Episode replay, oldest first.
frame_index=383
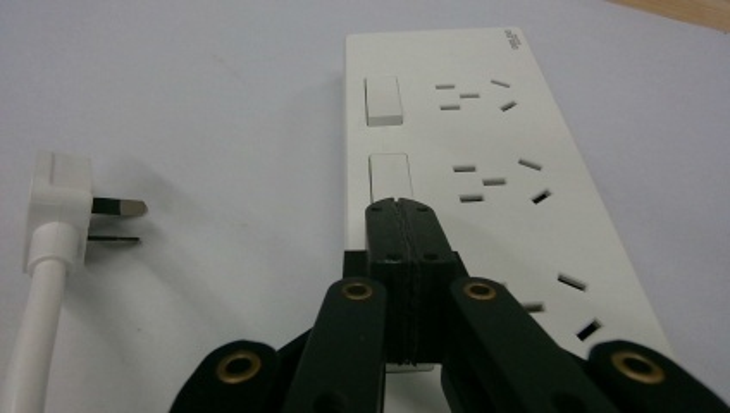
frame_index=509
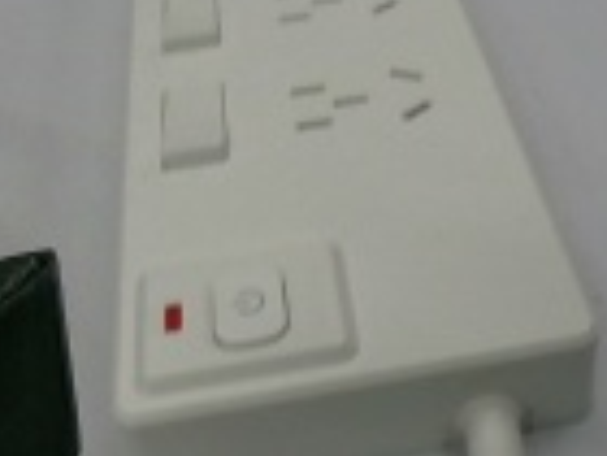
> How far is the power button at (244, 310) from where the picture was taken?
roughly 17.3 cm
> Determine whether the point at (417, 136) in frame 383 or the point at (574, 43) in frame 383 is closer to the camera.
the point at (417, 136) in frame 383
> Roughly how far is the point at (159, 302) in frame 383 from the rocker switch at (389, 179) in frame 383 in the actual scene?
roughly 9.3 cm
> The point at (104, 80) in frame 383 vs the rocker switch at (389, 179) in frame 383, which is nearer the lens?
the rocker switch at (389, 179) in frame 383
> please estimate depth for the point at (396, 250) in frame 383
roughly 7.9 cm
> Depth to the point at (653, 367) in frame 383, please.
roughly 5.3 cm
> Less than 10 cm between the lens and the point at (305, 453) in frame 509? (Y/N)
N
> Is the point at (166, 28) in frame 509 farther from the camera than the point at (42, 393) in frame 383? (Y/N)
Y
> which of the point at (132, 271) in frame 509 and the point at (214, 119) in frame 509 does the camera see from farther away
the point at (214, 119) in frame 509
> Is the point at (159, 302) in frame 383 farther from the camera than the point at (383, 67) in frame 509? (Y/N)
N
